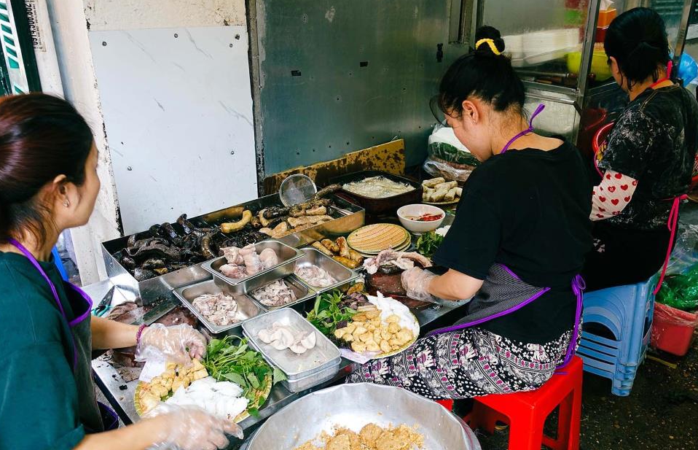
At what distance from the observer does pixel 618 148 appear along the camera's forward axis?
118 inches

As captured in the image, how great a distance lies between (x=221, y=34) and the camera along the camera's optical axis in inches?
129

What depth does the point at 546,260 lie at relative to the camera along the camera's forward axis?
2.13 metres

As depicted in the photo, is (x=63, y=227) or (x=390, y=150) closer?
(x=63, y=227)

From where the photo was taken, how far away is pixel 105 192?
3.23 meters

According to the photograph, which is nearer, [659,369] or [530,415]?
[530,415]

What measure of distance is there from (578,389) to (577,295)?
59 cm

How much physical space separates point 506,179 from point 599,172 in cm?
173

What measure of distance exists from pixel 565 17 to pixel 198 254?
10.8ft

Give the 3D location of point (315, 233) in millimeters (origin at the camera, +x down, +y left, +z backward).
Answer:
(47, 198, -3213)

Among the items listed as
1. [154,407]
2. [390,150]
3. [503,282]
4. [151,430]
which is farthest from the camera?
[390,150]

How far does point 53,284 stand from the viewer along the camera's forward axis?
5.19ft

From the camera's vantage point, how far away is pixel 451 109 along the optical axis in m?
2.23

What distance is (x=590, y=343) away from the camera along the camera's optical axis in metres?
3.57

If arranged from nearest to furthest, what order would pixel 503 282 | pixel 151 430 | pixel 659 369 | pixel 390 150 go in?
pixel 151 430 < pixel 503 282 < pixel 659 369 < pixel 390 150

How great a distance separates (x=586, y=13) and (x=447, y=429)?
326 cm

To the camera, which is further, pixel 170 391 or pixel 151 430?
pixel 170 391

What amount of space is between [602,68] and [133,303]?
3.72 meters

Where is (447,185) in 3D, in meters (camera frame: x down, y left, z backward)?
(-0.30, -0.74, -4.05)

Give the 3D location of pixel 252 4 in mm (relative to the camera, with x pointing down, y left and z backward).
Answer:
(-1386, 608, -3394)

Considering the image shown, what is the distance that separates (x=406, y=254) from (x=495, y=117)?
1070 mm

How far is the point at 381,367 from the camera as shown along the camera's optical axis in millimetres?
2471

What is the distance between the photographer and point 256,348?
225 cm
